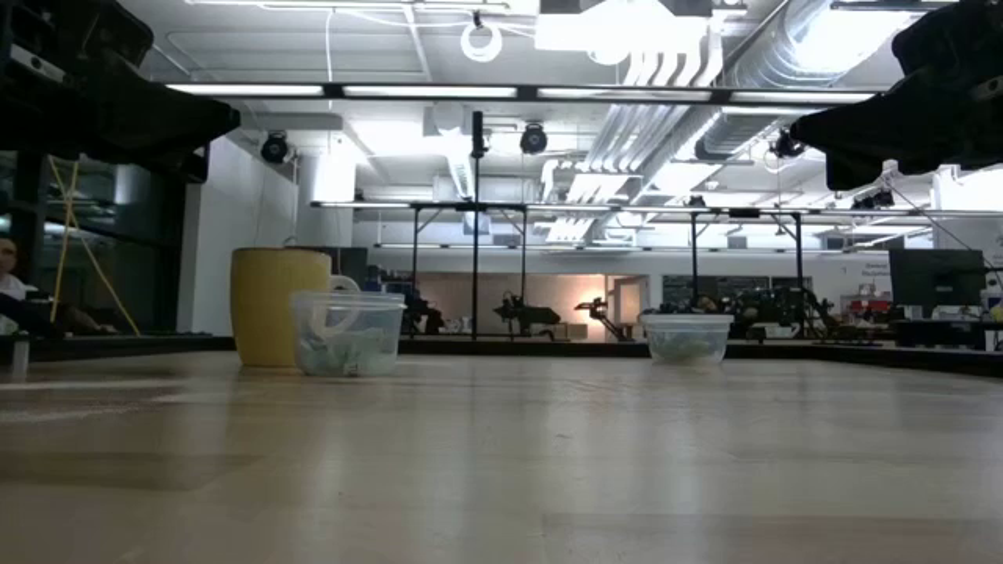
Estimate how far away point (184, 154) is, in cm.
39.0
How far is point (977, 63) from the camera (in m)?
0.350
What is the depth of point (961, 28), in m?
0.351
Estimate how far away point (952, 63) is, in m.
0.360
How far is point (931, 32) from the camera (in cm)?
36.6
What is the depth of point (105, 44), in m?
0.369
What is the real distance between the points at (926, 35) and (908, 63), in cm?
2.6
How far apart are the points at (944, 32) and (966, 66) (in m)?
0.029
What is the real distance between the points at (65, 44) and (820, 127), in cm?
53.3
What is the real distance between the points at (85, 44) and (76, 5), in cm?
2.6
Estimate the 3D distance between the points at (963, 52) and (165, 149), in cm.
57.5
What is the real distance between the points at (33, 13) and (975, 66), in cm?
59.4
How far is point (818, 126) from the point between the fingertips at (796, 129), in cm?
1.5
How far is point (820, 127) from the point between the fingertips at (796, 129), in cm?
1.6
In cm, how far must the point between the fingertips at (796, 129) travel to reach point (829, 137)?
2.3
